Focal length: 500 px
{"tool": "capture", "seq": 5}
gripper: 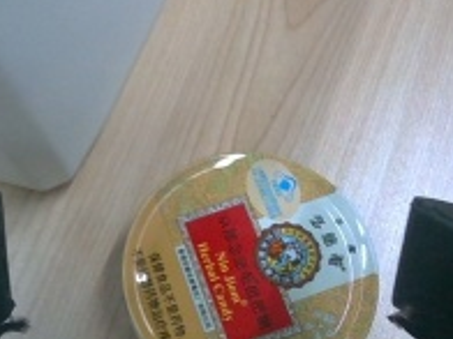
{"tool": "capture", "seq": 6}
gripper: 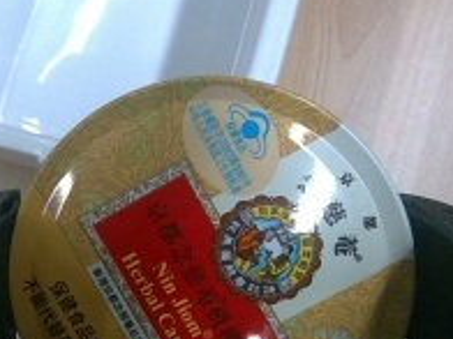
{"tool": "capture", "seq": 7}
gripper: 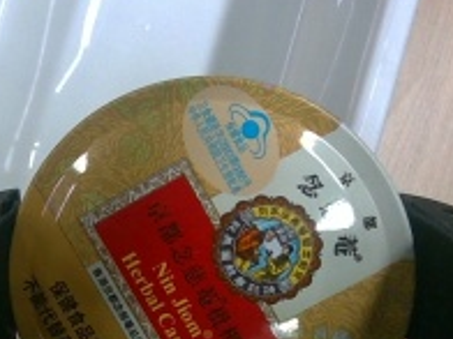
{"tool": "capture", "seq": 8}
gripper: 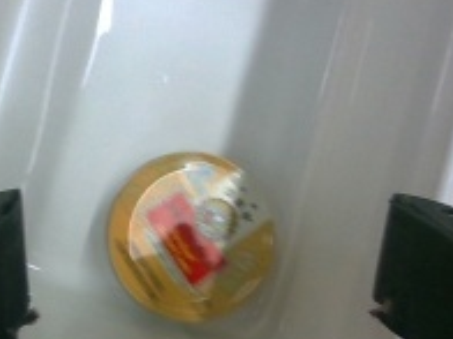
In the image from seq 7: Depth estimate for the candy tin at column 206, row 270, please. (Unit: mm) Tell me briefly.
Around 82 mm.
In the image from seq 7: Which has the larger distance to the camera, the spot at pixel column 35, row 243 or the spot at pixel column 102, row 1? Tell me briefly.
It's the spot at pixel column 102, row 1.
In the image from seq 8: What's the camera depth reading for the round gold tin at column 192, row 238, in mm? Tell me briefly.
Somewhere near 230 mm.
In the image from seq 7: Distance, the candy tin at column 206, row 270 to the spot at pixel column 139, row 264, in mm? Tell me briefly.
~11 mm
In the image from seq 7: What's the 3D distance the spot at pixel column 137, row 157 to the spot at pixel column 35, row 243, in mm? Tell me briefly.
It comes to 23 mm.
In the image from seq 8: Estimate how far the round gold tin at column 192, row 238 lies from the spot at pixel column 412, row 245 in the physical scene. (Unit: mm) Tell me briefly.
Just about 144 mm.
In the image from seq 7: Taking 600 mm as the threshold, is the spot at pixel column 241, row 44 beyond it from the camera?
No
